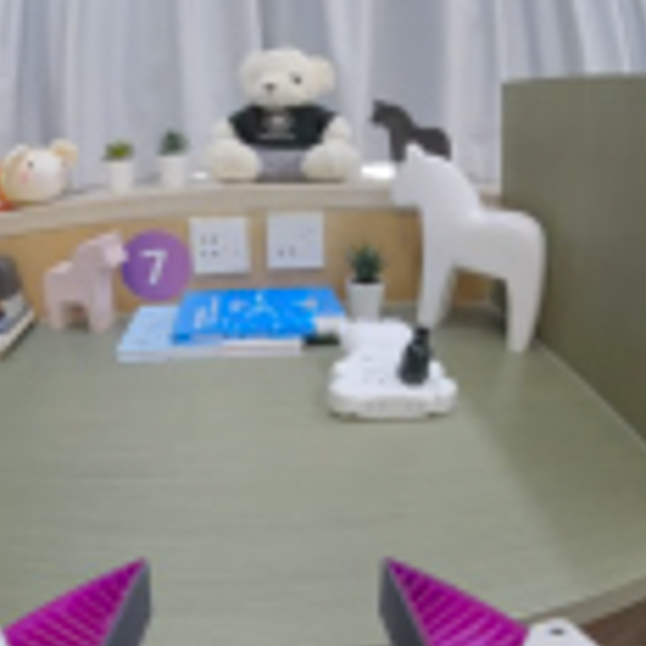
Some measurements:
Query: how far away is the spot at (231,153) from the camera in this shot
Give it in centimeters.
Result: Depth: 73.6 cm.
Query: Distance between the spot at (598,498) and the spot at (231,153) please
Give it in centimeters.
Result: Just about 68.5 cm.
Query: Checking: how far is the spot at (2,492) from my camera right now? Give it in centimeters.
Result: 34.8 cm from the camera.
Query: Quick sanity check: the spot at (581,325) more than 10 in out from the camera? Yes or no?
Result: yes
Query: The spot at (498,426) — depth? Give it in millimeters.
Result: 485 mm.
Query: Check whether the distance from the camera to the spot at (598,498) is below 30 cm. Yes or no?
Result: no
